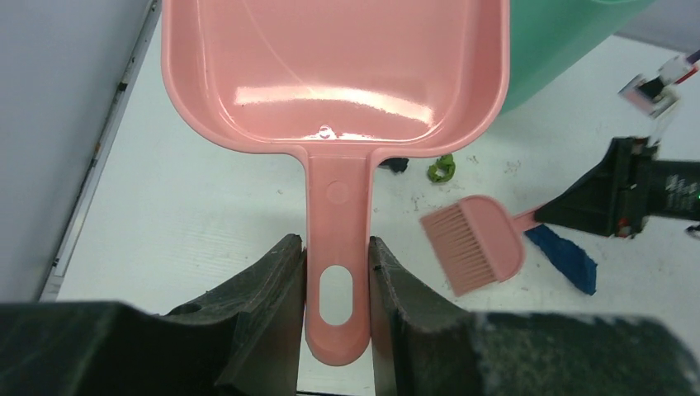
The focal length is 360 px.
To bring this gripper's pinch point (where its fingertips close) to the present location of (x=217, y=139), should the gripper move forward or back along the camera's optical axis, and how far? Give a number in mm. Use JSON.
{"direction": "back", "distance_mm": 19}

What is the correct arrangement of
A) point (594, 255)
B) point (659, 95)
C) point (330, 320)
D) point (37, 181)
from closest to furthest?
point (330, 320)
point (659, 95)
point (37, 181)
point (594, 255)

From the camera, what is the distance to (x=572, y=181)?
58.9 centimetres

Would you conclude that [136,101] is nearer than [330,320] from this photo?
No

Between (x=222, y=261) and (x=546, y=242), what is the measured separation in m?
0.468

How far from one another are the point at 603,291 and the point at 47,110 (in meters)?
0.782

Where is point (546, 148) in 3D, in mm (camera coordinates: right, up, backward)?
(336, 92, -602)

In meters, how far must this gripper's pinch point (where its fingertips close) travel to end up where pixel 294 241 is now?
0.023

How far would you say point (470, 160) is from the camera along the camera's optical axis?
0.567 metres

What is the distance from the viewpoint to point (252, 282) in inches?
3.60

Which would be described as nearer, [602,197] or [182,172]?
[602,197]

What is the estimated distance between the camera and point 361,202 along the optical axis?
13.3 centimetres

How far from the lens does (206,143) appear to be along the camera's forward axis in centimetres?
49.8

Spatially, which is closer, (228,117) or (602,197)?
(228,117)

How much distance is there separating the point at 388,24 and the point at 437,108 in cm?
4.2

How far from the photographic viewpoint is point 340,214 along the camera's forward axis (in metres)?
0.133

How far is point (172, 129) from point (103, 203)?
0.129 metres

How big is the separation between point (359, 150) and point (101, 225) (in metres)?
0.437

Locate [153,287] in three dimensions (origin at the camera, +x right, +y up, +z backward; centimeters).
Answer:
(-23.5, -10.2, -42.7)

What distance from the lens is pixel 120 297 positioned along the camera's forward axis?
41.8cm

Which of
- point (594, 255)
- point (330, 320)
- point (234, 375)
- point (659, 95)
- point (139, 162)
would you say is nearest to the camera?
point (234, 375)

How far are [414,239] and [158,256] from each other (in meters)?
0.337

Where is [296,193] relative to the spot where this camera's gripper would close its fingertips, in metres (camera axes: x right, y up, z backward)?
(-0.066, 0.029, -0.348)

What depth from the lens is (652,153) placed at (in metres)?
0.327

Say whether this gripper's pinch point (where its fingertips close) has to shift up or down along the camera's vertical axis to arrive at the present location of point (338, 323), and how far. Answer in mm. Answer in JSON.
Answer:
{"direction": "down", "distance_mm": 28}

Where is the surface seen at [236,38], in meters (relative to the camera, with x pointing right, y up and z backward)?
(-0.047, 0.069, -0.150)

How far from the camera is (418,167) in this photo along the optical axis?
1.790 feet
